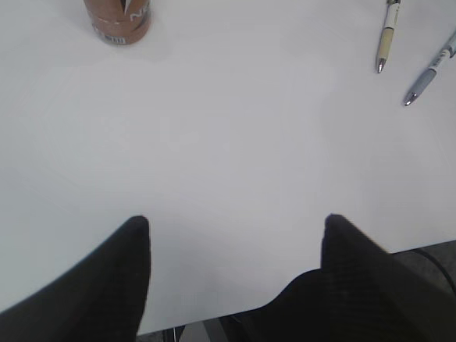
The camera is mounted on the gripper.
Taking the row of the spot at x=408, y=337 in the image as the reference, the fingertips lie above it.
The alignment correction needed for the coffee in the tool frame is 94 millimeters to the left and 63 millimeters up.
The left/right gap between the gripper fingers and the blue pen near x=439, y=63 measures 243 millimeters to the right.
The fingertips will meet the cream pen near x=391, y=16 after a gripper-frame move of 184 millimeters to the right, 48 millimeters up and 376 millimeters forward.
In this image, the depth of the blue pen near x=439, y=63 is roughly 459 millimeters.
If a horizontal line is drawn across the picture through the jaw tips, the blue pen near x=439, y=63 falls above it.
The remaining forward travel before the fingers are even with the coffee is 226 millimeters.
